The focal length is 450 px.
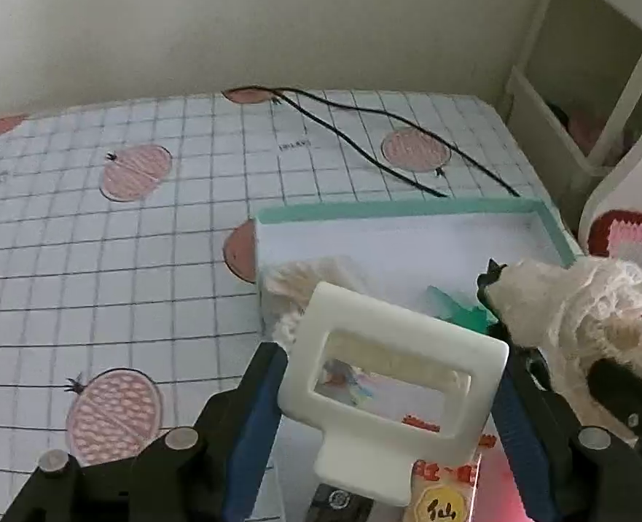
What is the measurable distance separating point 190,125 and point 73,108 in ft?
0.48

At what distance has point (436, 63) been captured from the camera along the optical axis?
0.53 meters

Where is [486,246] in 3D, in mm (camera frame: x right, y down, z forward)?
(128, -11, 331)

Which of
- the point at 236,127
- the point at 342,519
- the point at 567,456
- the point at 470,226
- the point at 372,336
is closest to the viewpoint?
the point at 567,456

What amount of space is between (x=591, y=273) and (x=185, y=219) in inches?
11.05

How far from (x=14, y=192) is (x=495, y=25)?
57.4 centimetres

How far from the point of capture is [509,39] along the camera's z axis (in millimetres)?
498

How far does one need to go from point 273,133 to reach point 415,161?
0.14 metres

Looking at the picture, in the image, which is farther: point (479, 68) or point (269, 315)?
point (479, 68)

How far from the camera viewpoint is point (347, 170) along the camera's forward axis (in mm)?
383

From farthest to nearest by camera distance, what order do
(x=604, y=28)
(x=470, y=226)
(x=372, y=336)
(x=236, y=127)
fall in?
(x=604, y=28), (x=236, y=127), (x=470, y=226), (x=372, y=336)

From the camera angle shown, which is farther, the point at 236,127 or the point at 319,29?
the point at 319,29

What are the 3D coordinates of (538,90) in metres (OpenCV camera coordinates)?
(0.301, -0.241, 0.542)

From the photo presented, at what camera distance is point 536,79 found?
1.738ft

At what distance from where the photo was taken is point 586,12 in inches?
17.48

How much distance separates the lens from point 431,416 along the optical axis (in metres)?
0.25

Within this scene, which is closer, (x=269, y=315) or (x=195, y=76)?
(x=269, y=315)

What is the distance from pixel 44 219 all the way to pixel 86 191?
4.5 centimetres

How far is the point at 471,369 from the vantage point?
99mm

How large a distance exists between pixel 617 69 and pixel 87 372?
28.92 inches

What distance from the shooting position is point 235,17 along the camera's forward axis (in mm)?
453

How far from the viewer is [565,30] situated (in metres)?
0.47

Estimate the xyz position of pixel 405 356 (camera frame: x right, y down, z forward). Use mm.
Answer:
(20, 23, 104)
